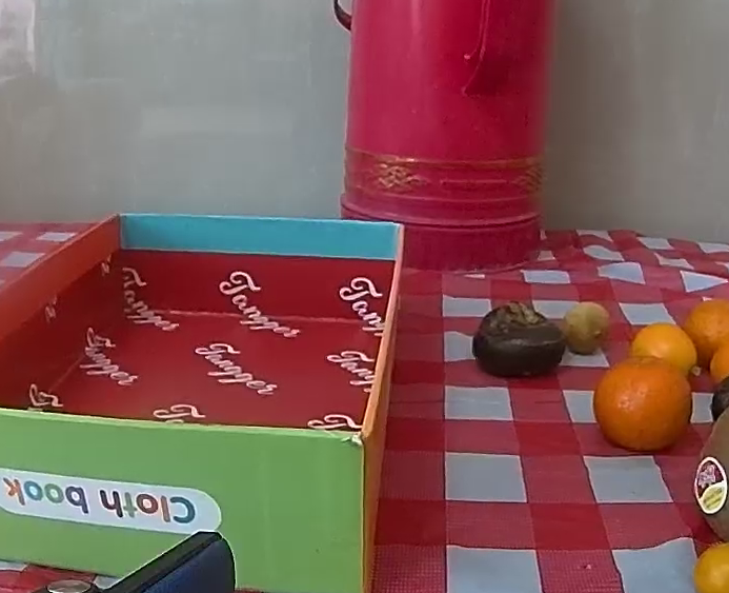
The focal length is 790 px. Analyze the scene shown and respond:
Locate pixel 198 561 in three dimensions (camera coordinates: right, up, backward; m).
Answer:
(-0.028, -0.042, -0.120)

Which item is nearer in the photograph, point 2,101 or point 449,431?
point 449,431

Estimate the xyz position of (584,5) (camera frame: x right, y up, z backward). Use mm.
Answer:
(177, 248, -613)

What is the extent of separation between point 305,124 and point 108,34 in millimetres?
201

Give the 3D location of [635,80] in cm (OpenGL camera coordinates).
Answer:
(22.6, 18.8, -62.7)

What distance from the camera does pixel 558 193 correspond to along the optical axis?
66.2 cm

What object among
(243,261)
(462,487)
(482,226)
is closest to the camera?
(462,487)

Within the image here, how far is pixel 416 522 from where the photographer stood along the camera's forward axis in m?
0.263

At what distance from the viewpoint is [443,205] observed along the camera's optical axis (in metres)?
0.520

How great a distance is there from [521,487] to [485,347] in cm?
10.4

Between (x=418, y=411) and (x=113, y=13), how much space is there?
497 millimetres

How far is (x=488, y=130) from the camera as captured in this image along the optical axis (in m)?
0.506

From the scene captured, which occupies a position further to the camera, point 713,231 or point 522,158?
point 713,231

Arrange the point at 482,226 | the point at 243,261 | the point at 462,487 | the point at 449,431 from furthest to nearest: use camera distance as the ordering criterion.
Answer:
the point at 482,226
the point at 243,261
the point at 449,431
the point at 462,487

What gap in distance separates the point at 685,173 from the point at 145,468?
1.887ft

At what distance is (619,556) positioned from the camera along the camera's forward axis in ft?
0.791

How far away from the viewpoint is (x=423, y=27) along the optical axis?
0.487 meters

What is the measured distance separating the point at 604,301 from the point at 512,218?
0.093 metres

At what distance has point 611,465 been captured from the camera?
298mm

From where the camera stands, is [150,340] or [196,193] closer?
[150,340]

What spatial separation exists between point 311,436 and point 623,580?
0.112m

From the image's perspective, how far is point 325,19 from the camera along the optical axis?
0.636 m

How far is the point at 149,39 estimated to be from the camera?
0.652m
